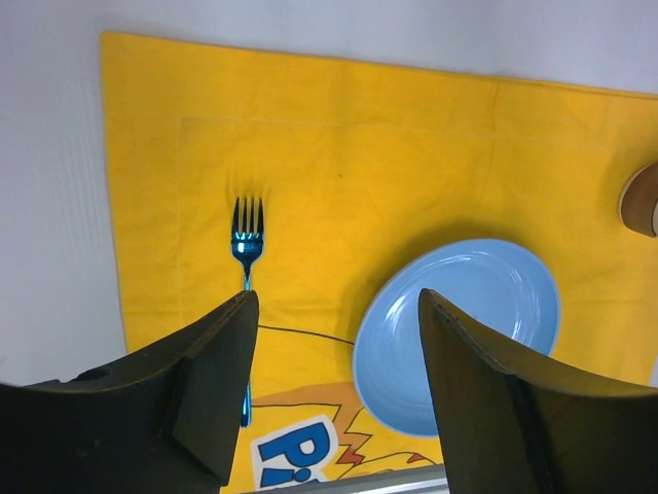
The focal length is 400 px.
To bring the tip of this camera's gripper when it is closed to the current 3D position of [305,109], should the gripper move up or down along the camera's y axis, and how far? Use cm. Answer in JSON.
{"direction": "up", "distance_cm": 11.4}

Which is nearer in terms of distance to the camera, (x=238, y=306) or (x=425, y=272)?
(x=238, y=306)

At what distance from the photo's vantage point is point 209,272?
300 mm

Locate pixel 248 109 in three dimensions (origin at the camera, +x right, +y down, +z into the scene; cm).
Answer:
(-5.7, -9.2, 26.7)

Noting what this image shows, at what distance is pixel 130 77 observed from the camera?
24.5 centimetres

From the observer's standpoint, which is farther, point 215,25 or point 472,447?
point 215,25

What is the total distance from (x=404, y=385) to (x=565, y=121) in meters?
0.267

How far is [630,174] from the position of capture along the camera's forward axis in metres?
0.358

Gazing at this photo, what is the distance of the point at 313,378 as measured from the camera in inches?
14.02

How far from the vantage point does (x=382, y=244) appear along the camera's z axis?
1.068 ft

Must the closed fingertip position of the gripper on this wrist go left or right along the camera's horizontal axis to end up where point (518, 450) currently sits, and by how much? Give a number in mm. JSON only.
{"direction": "right", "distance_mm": 30}

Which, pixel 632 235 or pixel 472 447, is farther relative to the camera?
pixel 632 235

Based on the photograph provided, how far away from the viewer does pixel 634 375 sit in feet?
1.506

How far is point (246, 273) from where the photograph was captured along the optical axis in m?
0.307

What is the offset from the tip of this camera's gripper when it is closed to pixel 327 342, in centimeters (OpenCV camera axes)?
(-0.7, 6.2, 19.7)

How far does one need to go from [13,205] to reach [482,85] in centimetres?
33.4

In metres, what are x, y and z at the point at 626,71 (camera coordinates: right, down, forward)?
(0.239, -0.144, 0.325)

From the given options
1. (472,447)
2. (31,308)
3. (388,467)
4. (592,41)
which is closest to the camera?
(472,447)

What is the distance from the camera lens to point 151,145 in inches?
10.27

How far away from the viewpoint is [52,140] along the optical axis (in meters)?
0.249

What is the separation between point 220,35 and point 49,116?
11.6 cm

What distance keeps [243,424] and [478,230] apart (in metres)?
0.268

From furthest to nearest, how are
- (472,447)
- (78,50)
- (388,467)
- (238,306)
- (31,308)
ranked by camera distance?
(388,467) > (31,308) > (78,50) > (238,306) > (472,447)

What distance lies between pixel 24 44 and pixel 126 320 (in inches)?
7.33

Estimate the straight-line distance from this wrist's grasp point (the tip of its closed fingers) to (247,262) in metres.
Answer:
0.169

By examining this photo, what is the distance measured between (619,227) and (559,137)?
0.397 feet

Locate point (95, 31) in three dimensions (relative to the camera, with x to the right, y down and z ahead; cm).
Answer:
(-14.2, -12.8, 23.5)
